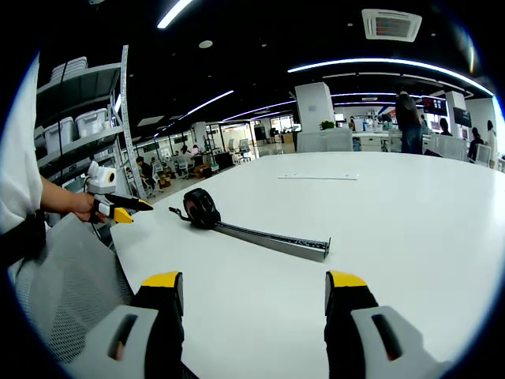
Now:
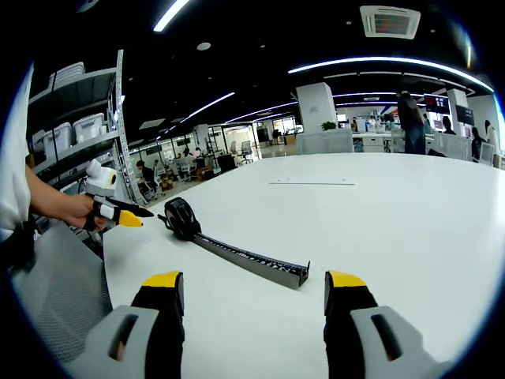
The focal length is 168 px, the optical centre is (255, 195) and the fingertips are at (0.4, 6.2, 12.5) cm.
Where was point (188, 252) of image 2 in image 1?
[209, 240]
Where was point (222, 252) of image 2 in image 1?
[248, 236]
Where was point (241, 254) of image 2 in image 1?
[267, 237]
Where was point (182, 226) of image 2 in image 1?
[203, 215]
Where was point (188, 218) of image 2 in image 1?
[210, 207]
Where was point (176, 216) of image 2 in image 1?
[198, 206]
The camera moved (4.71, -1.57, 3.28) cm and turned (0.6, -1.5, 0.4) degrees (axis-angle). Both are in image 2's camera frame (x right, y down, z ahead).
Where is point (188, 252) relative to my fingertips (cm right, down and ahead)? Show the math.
In image 1: (209, 240)
Lens distortion: too large to triangulate
Depth ≈ 28.2 cm
Right of the camera ≈ -12.6 cm
Down from the camera ≈ 10.6 cm
Offset = (right, down, depth) - fingertips = (-12.6, 10.6, 28.2) - (0.4, 6.2, 12.5) = (-13.0, 4.4, 15.7) cm
Between the fingers? no
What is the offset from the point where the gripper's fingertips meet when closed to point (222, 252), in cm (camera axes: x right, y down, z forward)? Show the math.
In image 1: (248, 236)
Lens distortion: small
Without the rotation = (248, 236) rotated by (-0.6, 1.5, -0.4) degrees = (253, 238)
Parallax in x = 253 - 222 = 31 px
Pixels from centre = 253 - 255 = -2 px
Depth = (focal length * move right - pixels from centre * move ahead) / parallax = (168 * 4.71 - (-2) * 3.28) / 31 = (791.28 - (-6.56)) / 31 = 797.84 / 31 = 25.7 cm
Right of the camera ≈ -5.3 cm
Down from the camera ≈ 9.2 cm
Offset = (right, down, depth) - fingertips = (-5.3, 9.2, 25.7) - (0.4, 6.2, 12.5) = (-5.7, 3.0, 13.2) cm
Between the fingers? no
